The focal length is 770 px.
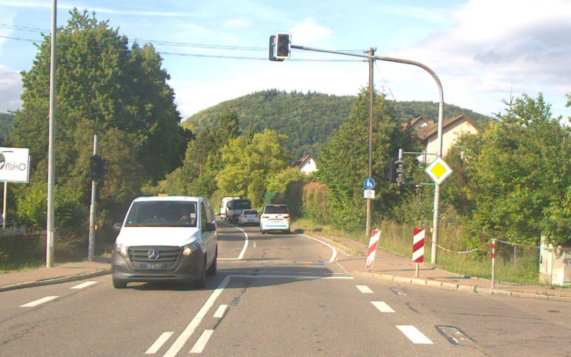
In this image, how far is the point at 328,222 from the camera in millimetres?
58889

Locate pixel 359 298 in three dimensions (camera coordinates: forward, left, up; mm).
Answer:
(14253, -1377, -2118)

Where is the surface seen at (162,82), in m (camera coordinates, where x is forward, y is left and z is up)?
(63.52, 10.05, 7.48)

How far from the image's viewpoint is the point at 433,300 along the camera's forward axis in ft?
46.7

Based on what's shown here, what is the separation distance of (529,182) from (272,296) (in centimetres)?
875

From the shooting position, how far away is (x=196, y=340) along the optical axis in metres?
9.24

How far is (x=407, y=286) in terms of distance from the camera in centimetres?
1670

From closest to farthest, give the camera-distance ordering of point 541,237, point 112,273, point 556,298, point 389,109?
1. point 556,298
2. point 112,273
3. point 541,237
4. point 389,109

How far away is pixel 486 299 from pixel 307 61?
92.6 ft

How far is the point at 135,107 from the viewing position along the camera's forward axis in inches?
2410

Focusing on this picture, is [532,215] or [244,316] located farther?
[532,215]

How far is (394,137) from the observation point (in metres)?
46.4

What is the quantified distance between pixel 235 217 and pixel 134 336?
66840 millimetres

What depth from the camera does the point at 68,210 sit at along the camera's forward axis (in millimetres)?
31324

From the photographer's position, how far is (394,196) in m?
45.1

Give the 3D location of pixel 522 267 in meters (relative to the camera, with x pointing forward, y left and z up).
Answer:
(22.65, -6.94, -2.48)

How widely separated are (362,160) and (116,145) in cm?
1406

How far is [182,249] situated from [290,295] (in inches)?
107

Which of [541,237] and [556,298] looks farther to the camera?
[541,237]

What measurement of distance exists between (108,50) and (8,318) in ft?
175

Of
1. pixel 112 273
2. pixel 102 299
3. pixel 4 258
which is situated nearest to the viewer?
pixel 102 299

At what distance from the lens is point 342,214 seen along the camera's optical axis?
49695 millimetres

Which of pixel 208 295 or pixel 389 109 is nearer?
pixel 208 295
